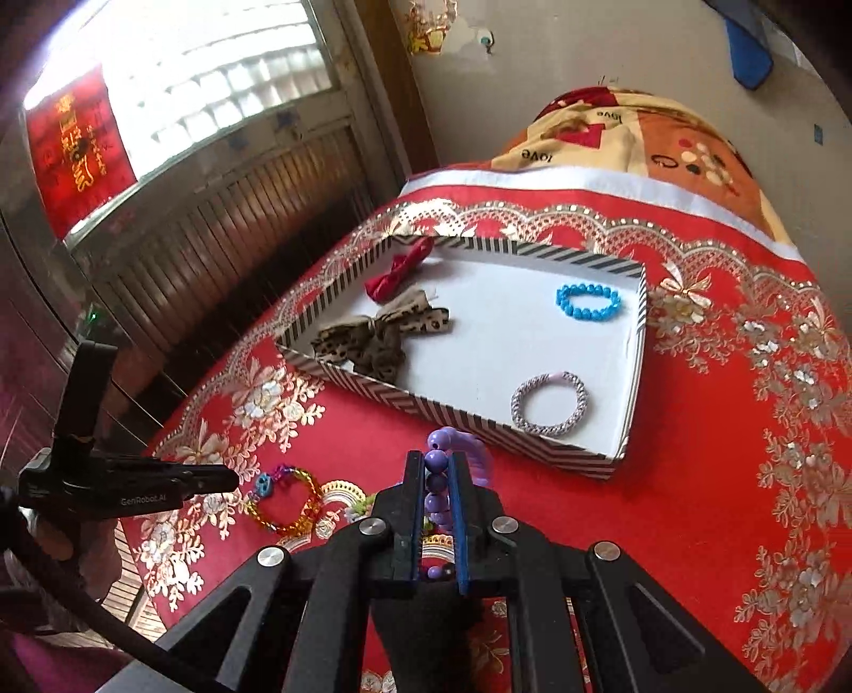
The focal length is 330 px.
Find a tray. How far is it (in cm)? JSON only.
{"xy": [510, 333], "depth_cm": 29.5}
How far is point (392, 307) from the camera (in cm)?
31.9
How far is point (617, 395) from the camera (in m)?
0.226
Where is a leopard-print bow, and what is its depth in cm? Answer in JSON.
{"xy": [371, 343], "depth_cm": 31.4}
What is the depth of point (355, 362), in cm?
29.0
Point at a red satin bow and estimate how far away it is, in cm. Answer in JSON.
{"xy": [383, 287], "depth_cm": 36.7}
